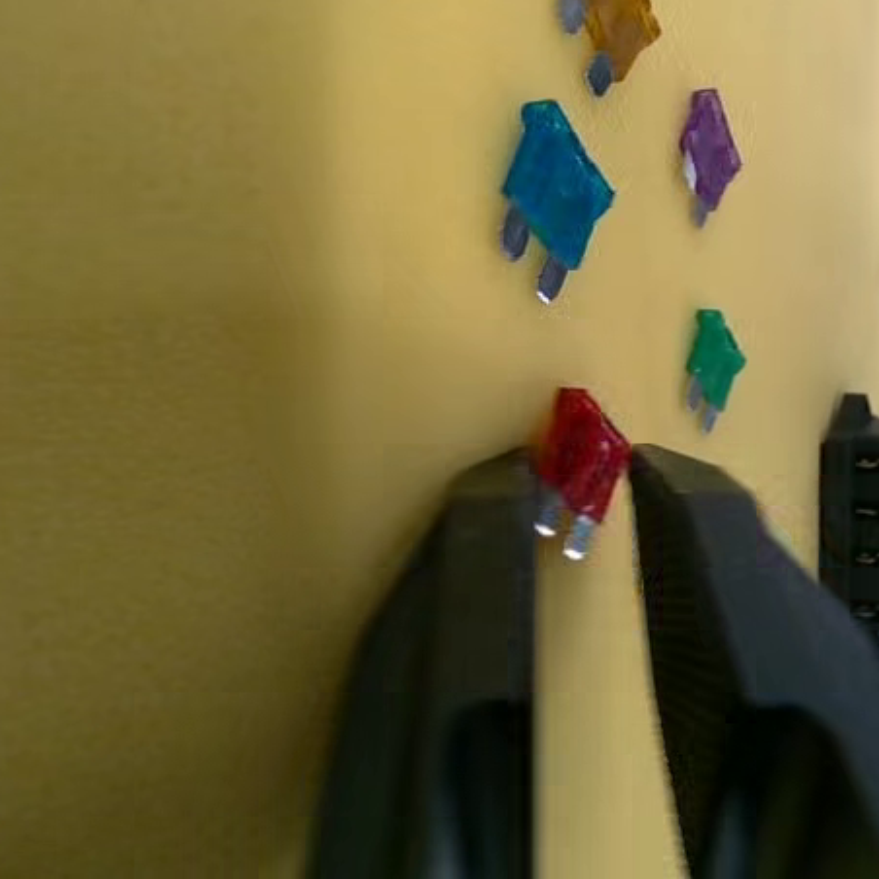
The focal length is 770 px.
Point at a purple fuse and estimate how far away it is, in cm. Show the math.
Pixel: (708, 148)
Opposite edges: (696, 92), (719, 198)
Size in the image = sqrt((719 - 696)**2 + (198 - 92)**2) = 108 px
Actual size ~ 2.0 cm
Distance = focal length * actual size / size in the image = 770 * 2.0 / 108 = 14.3 cm
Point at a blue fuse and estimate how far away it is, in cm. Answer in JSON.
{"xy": [557, 189], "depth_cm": 9.8}
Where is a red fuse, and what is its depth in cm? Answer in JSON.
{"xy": [582, 459], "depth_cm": 10.1}
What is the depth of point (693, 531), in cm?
7.8
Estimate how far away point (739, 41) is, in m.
0.160
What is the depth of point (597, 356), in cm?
11.0
